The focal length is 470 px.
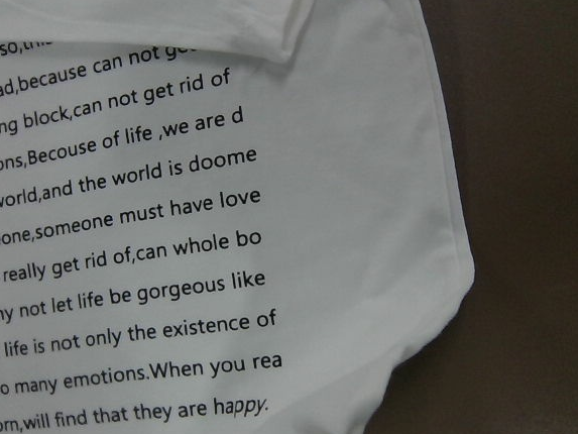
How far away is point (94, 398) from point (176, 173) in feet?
0.46

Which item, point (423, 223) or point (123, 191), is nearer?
point (423, 223)

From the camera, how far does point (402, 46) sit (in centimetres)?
23.8

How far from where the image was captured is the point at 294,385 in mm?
249

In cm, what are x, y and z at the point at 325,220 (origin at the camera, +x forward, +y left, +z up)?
(24.7, -1.9, -0.2)

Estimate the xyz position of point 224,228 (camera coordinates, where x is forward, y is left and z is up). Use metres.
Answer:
(0.258, 0.036, -0.006)

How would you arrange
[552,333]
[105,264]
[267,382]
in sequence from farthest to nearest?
[105,264] > [267,382] > [552,333]

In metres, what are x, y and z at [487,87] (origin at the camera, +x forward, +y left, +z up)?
(0.234, -0.100, 0.066)

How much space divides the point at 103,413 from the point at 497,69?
286mm

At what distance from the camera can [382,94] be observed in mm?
241

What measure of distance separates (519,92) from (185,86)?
177mm

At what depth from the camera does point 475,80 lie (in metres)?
0.23

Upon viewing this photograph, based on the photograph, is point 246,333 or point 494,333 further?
point 246,333

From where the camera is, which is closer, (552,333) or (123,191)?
(552,333)

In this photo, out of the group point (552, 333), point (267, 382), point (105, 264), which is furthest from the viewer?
point (105, 264)

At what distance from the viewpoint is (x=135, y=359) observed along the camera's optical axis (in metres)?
0.27

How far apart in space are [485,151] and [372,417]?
0.488 feet

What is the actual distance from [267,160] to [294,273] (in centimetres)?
6.2

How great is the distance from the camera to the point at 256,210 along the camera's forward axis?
0.836ft

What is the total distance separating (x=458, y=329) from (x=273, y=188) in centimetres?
12.0

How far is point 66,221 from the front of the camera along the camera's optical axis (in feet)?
0.91

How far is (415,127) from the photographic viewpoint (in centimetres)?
23.8

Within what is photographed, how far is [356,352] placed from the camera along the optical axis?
24.2 cm
